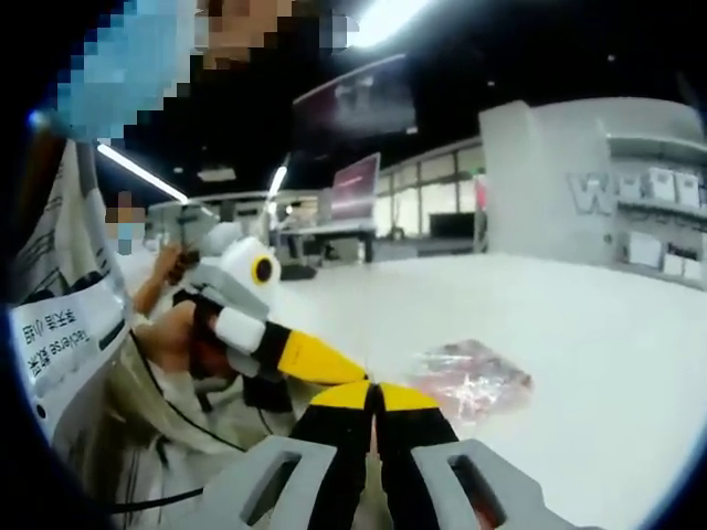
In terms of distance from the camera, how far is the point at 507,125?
6.980 feet

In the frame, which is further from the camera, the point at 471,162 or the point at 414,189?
the point at 414,189

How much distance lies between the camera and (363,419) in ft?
0.240

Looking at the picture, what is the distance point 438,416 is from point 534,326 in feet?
0.833

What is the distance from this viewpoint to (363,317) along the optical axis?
0.312 m

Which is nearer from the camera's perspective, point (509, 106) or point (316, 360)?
point (316, 360)

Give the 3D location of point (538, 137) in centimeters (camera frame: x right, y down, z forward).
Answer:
(202.7, -163.9, 186.9)

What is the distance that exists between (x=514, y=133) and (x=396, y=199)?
311.2 centimetres

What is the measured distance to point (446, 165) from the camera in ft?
12.494

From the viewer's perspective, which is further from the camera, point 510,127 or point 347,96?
point 510,127

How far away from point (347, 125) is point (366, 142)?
11.9cm

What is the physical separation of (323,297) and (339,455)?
0.365 metres

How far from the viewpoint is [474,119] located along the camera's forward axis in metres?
2.721

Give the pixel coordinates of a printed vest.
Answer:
(65, 331)

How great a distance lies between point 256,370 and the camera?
13.6 cm

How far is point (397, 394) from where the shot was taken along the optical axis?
0.300 feet

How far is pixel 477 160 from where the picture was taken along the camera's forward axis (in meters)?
3.278

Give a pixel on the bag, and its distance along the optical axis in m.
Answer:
[473, 375], 0.145 m

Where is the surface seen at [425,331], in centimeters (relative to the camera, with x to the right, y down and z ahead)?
(6.7, 6.6, 26.1)
